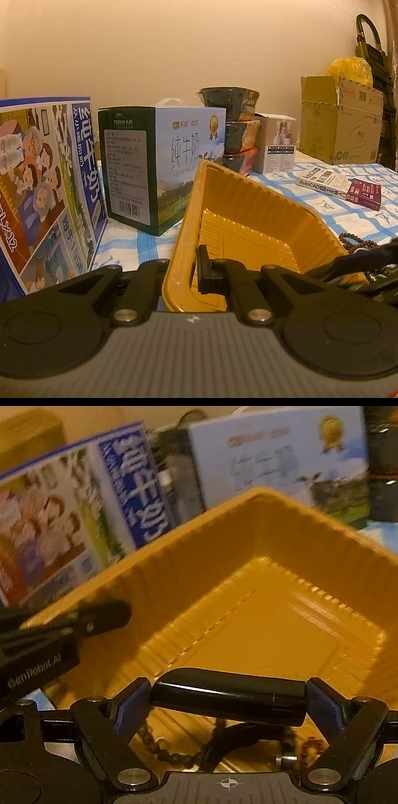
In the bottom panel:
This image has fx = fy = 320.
the black cylinder seen at (230,696) camera distance (cm): 12.8
point-to-point distance the black cylinder seen at (230,696)–the point at (114,462) (cm): 32.9
depth at the point at (325,796) (cm): 4.9
farther one between the point at (287,670) and the point at (114,462): point at (114,462)
camera-to-point at (189,419) distance (cm): 106.7
measured distance the point at (287,670) to the point at (325,796) (cm): 19.8
